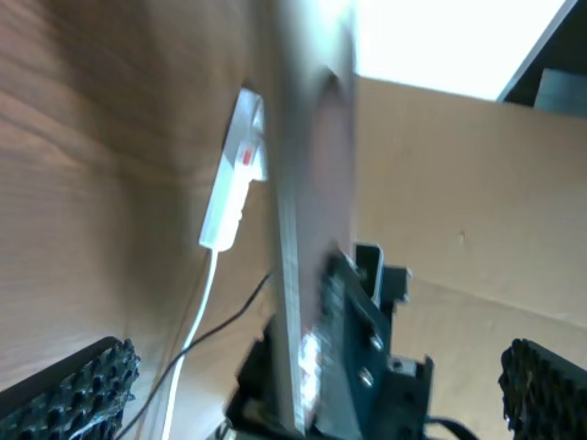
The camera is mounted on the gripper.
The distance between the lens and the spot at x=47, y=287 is 310 millimeters.
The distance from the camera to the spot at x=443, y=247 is 821 millimeters.
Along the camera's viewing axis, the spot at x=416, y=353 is 818 millimeters out.
